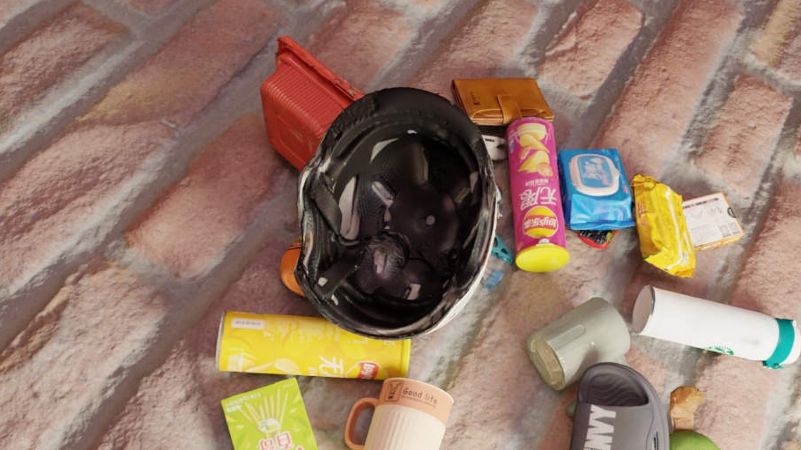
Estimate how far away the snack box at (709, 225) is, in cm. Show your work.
Edges: (706, 195), (720, 247)
True span parallel to the image plane ≈ 7.7 cm
Span in pixels = sqrt((720 - 706)^2 + (247 - 195)^2) = 54 px
Focal length ≈ 810 px
Depth = focal length * true span / span in pixels = 810 * 7.7 / 54 = 115.5 cm
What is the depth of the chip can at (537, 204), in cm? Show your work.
Edges: (532, 117), (543, 272)
True span parallel to the image plane ≈ 21.5 cm
Span in pixels = sqrt((543 - 532)^2 + (272 - 117)^2) = 155 px
Depth = focal length * true span / span in pixels = 810 * 21.5 / 155 = 112.4 cm
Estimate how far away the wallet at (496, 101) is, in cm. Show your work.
Edges: (455, 101), (546, 102)
True span parallel to the image plane ≈ 13.3 cm
Span in pixels = sqrt((546 - 455)^2 + (102 - 101)^2) = 91 px
Depth = focal length * true span / span in pixels = 810 * 13.3 / 91 = 118.4 cm
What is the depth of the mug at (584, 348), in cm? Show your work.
Edges: (535, 368), (626, 323)
True span parallel to the image plane ≈ 12.8 cm
Span in pixels = sqrt((626 - 535)^2 + (368 - 323)^2) = 102 px
Depth = focal length * true span / span in pixels = 810 * 12.8 / 102 = 101.6 cm
